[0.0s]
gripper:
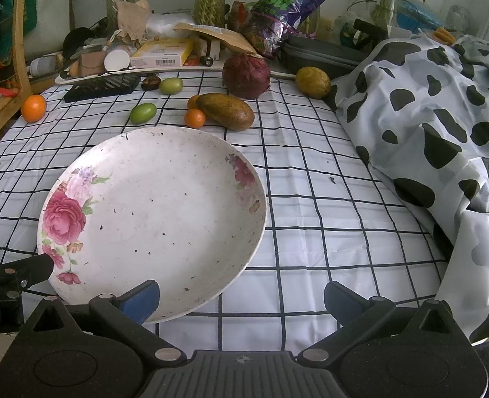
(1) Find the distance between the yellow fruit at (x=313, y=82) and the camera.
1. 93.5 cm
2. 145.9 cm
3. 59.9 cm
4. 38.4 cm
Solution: 4
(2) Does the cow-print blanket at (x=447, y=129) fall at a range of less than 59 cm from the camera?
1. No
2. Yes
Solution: 2
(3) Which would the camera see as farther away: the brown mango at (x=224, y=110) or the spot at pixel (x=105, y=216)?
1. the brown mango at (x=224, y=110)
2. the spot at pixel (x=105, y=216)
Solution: 1
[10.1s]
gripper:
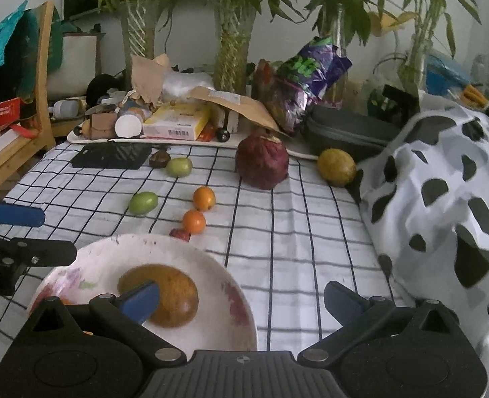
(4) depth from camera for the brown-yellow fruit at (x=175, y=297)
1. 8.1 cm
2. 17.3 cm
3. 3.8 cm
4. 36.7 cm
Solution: 2
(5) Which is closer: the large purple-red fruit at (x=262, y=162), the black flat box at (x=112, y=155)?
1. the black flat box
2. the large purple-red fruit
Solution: 2
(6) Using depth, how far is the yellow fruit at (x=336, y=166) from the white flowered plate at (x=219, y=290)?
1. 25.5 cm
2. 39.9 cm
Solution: 1
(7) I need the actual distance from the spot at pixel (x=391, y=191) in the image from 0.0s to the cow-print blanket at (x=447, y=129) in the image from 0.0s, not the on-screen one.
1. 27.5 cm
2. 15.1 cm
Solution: 2
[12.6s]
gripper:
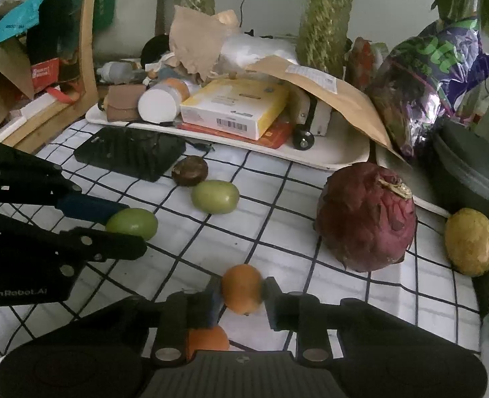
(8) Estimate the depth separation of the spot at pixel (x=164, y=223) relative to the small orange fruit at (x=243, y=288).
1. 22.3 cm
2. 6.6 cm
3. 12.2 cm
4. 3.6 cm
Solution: 2
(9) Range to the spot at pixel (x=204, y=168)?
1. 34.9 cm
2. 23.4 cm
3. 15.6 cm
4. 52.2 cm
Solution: 2
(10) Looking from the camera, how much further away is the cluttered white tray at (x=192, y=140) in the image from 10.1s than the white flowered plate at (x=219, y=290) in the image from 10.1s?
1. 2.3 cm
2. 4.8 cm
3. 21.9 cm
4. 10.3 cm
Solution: 3
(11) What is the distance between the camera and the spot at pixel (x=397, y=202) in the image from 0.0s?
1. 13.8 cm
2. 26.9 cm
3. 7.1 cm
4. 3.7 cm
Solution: 2
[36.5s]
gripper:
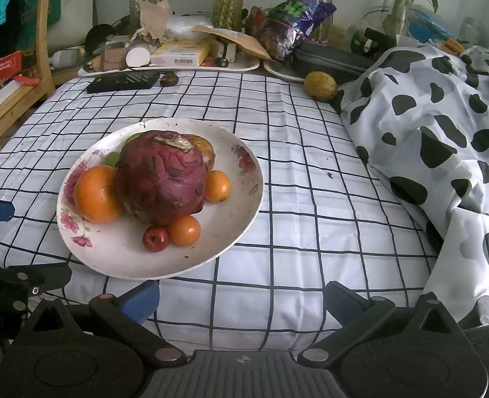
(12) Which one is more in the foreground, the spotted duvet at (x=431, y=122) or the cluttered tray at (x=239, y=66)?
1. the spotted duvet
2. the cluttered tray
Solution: 1
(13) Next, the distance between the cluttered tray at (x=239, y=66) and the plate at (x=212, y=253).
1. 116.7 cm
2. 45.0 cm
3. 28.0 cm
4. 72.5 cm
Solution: 2
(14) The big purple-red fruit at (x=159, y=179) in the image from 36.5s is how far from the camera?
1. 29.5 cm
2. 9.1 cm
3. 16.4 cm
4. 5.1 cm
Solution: 3
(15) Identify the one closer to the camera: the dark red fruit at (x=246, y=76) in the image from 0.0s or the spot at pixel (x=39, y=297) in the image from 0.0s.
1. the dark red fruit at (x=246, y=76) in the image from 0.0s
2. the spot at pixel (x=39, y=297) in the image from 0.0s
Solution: 2
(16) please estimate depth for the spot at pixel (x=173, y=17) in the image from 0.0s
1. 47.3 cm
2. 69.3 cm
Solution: 1
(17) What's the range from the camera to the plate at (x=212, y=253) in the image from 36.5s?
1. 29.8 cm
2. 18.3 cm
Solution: 2
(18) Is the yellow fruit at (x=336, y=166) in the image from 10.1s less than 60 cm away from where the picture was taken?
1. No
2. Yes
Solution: 2
